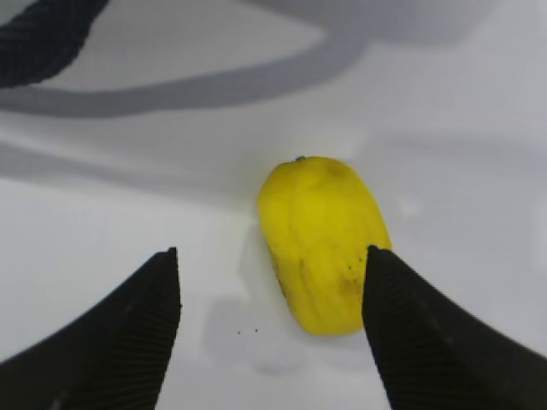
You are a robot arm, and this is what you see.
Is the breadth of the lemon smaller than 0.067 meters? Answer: yep
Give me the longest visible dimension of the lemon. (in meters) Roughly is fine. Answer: 0.07 meters
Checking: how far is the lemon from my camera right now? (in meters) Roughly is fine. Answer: 0.14 meters
